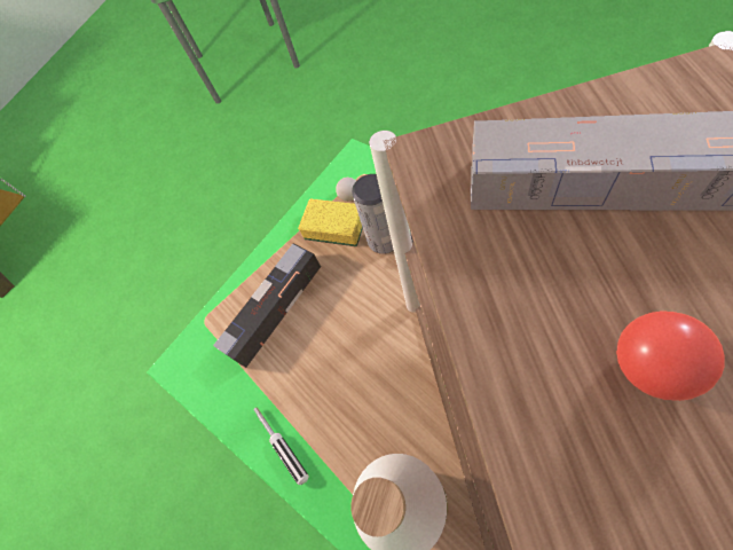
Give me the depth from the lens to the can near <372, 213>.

about 0.573 metres

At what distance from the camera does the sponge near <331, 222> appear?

about 0.674 metres

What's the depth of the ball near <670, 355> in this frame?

about 0.191 metres

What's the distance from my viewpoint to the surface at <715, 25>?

about 1.581 metres

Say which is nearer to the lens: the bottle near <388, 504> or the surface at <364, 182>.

the bottle near <388, 504>

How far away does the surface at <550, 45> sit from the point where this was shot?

about 1.684 metres

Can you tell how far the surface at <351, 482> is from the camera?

about 0.527 metres

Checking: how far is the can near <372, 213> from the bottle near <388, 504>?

about 0.393 metres

